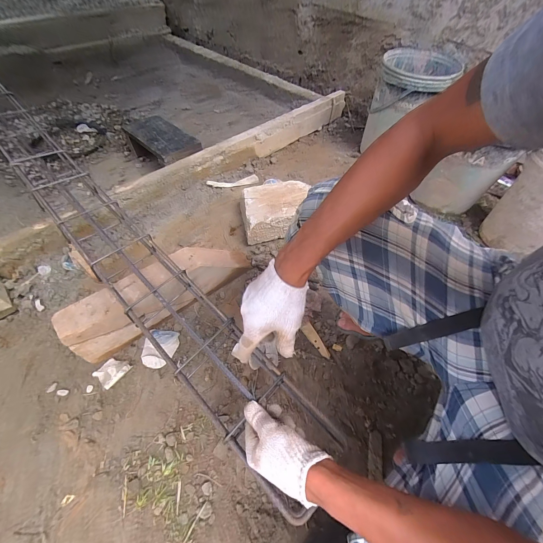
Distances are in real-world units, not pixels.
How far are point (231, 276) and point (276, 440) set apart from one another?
0.498 meters

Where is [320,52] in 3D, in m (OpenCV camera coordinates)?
(0.260, -1.154, 1.375)

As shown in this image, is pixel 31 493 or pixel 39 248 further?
pixel 39 248

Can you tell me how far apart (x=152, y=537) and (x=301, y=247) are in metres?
0.568

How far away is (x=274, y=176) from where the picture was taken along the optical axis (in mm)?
1123

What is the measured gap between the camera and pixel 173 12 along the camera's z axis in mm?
1631

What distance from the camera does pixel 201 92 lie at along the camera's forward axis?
5.533 feet

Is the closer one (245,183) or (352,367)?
(352,367)

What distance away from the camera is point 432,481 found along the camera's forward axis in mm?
321

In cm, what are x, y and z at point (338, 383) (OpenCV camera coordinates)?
(16.5, 27.6, 64.4)

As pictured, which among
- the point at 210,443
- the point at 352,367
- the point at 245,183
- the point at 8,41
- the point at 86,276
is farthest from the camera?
the point at 8,41

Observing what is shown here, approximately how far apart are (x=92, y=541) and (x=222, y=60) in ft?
6.983

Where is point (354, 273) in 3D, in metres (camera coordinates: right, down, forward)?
(0.131, 0.002, 0.411)

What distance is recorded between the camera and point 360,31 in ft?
3.997

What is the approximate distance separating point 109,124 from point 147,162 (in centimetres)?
39.8

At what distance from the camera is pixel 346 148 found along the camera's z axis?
4.296 feet

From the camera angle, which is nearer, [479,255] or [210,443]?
[479,255]

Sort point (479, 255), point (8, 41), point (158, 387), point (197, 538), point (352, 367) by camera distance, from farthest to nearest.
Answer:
point (8, 41)
point (352, 367)
point (158, 387)
point (197, 538)
point (479, 255)

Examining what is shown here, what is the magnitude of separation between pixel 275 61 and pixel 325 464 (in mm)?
1907

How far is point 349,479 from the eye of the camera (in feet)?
1.001

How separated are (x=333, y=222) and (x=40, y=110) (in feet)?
6.054

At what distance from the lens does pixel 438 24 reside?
1.026 metres

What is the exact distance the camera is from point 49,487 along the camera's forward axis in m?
0.481
